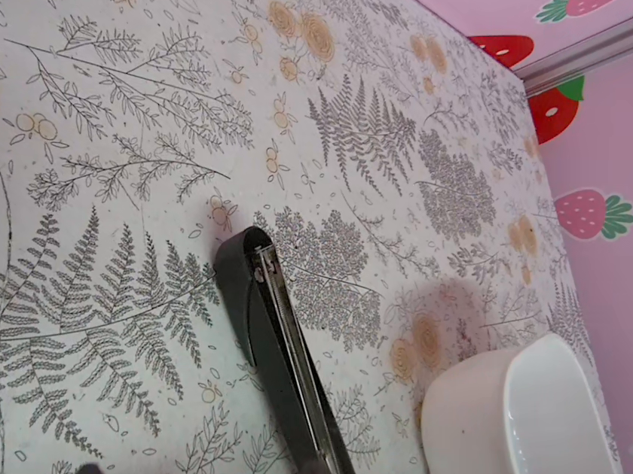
Tell me the distance between the spot at pixel (526,165) and the spot at pixel (271,363). Measure in cm. Use a full sentence.
Between the spot at pixel (526,165) and the spot at pixel (271,363), the distance is 54.6 cm.
Tell me the distance between the spot at pixel (467,310) and the spot at pixel (330,53). Measure in cm. Use a full sentence.
Between the spot at pixel (467,310) and the spot at pixel (330,53), the distance is 24.3 cm.
Tell me the distance between the spot at pixel (221,402) and the spot at pixel (32,275). Measure in cm. Use a full sentence.
Between the spot at pixel (221,402) and the spot at pixel (32,275), the distance is 11.4 cm.
is the spot at pixel (271,363) nearer to camera compared to the spot at pixel (330,53)
(yes/no)
Yes
Give the depth of the spot at pixel (526,165) relative to the camera. Measure in cm. Use a full sentence.
The distance from the camera to the spot at pixel (526,165) comes out to 71.2 cm.
From where this photo was taken, how far away is the spot at pixel (389,135) in cm? Use a full sentence.
Looking through the camera, the spot at pixel (389,135) is about 46.0 cm away.
Say whether the spot at pixel (221,402) is located less than 60 cm from the camera that shot this. (yes/no)
Yes
